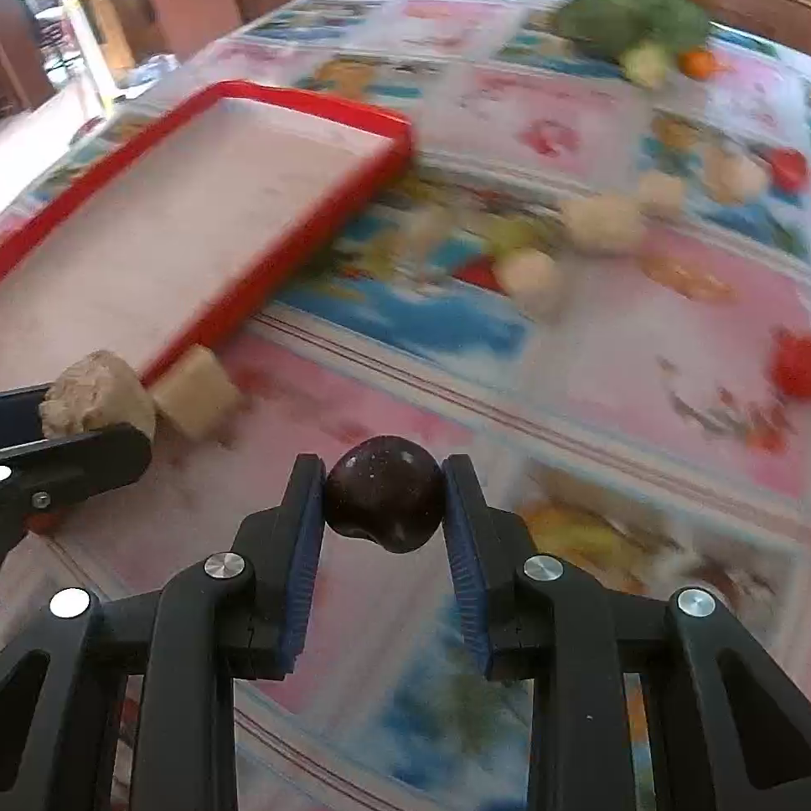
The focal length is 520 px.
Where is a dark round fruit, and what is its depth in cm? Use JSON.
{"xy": [387, 488], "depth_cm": 10.7}
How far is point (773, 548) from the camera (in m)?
0.14
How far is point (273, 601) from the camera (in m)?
0.07
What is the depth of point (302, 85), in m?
0.40
